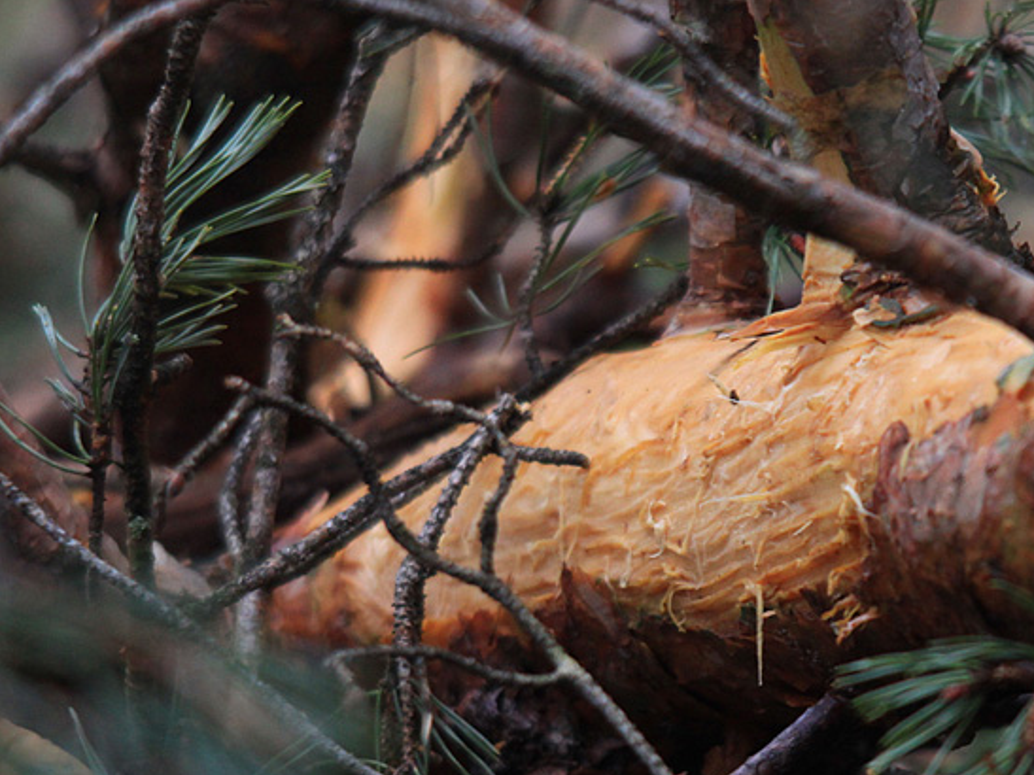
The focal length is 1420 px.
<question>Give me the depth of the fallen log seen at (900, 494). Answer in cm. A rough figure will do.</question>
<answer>approximately 50 centimetres</answer>
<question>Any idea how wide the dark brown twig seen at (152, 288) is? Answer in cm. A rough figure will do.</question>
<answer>approximately 1 centimetre</answer>
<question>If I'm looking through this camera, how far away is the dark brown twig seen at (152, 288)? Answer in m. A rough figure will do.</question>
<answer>approximately 0.55 metres</answer>
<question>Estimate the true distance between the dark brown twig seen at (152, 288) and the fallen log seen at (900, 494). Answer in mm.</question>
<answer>approximately 296 millimetres</answer>
